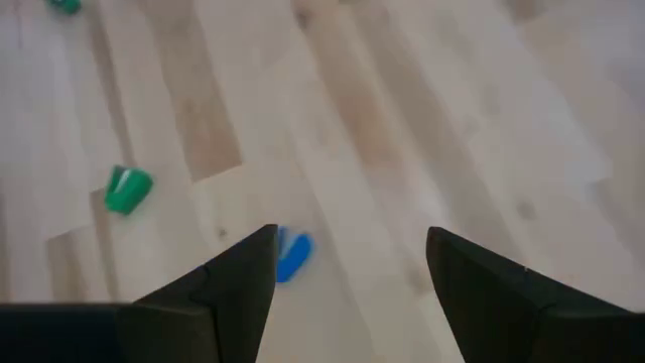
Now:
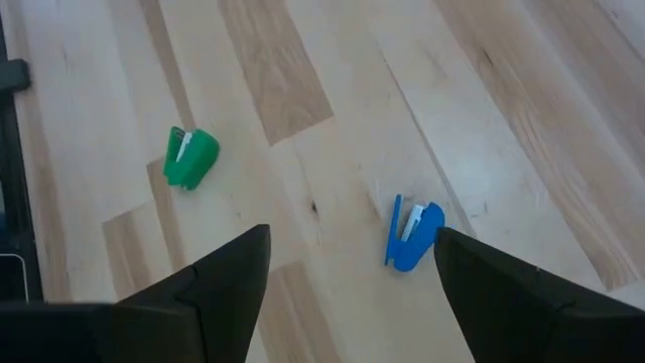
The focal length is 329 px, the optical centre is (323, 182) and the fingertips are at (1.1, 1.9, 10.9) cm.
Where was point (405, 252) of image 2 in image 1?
[282, 268]
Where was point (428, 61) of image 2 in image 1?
[316, 128]
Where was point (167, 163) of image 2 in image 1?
[108, 193]
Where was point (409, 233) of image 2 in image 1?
[285, 253]
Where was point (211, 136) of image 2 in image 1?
[146, 173]
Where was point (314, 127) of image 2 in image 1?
[229, 171]
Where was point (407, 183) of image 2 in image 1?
[292, 217]
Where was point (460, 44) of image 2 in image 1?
[340, 117]
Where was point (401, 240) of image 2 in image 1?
[279, 259]
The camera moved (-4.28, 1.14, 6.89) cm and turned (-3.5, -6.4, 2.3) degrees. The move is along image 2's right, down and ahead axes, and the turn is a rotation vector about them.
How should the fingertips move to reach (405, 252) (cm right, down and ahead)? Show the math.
Match in image 1: (282, 268)
Lens distortion: small
With the camera's turn undone = (282, 268) rotated by (3.5, 6.4, -2.3) degrees = (322, 247)
Disparity in x = 322 − 405 = -83 px
Pixels from centre = 322 − 323 = -1 px
Depth = (focal length × move right − pixels from centre × move ahead) ÷ disparity = (329 × (-4.28) − (-1) × 6.89) ÷ (-83) = (-1408.12 − (-6.89)) ÷ (-83) = -1401.23 ÷ (-83) = 16.9 cm
Right of the camera = (x − centre x) × depth ÷ focal length = (405 − 323) × 16.9 ÷ 329 = 4.2 cm
Down from the camera = (y − centre y) × depth ÷ focal length = (252 − 182) × 16.9 ÷ 329 = 3.6 cm
From the fingertips = (right, down, depth) − fingertips = (4.2, 3.6, 16.9) − (1.1, 1.9, 10.9) = (3.1, 1.7, 6.0) cm
If I closed now, would that point be between the fingertips? no
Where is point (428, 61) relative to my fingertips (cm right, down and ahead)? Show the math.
Match in image 1: (316, 128)
Lens distortion: small
With the camera's turn undone = (316, 128) rotated by (3.5, 6.4, -2.3) degrees = (350, 106)
Disparity in x = 350 − 428 = -78 px
Pixels from centre = 350 − 323 = 27 px
Depth = (focal length × move right − pixels from centre × move ahead) ÷ disparity = (329 × (-4.28) − 27 × 6.89) ÷ (-78) = (-1408.12 − 186.03) ÷ (-78) = -1594.15 ÷ (-78) = 20.4 cm
Right of the camera = (x − centre x) × depth ÷ focal length = (428 − 323) × 20.4 ÷ 329 = 6.5 cm
Down from the camera = (y − centre y) × depth ÷ focal length = (61 − 182) × 20.4 ÷ 329 = -7.5 cm
From the fingertips = (right, down, depth) − fingertips = (6.5, -7.5, 20.4) − (1.1, 1.9, 10.9) = (5.4, -9.4, 9.5) cm
If I closed now, would that point be between the fingertips? no
